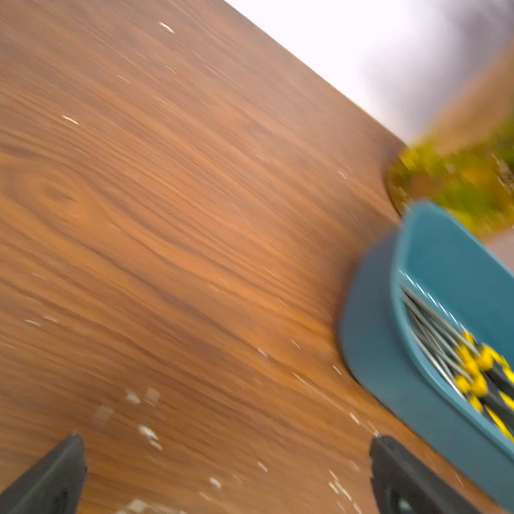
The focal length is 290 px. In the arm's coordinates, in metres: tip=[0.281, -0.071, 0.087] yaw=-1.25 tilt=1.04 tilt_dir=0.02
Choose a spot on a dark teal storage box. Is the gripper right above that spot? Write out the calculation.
Dark teal storage box: at (375, 336)
Spot straight below the gripper: (163, 443)
Gap right in the picture ≈ 0.117 m
Gap up in the picture ≈ 0.055 m
Picture right, in the arm's axes = (cos(yaw), sin(yaw)) = (cos(-1.25), sin(-1.25)) = (0.315, -0.949)
Picture up, in the arm's axes = (-sin(yaw), cos(yaw)) = (0.949, 0.315)
Move = gap right × picture right + gap up × picture up = 0.117 × (0.315, -0.949) + 0.055 × (0.949, 0.315) = (0.089, -0.094) m
New position = tip + move = (0.281, -0.071) + (0.089, -0.094) = (0.370, -0.165) m
Length of the move = √(0.089² + (-0.094)²) = 0.129 m
Lined up (within 0.02 m)? 0.129 ≥ 0.02, so no
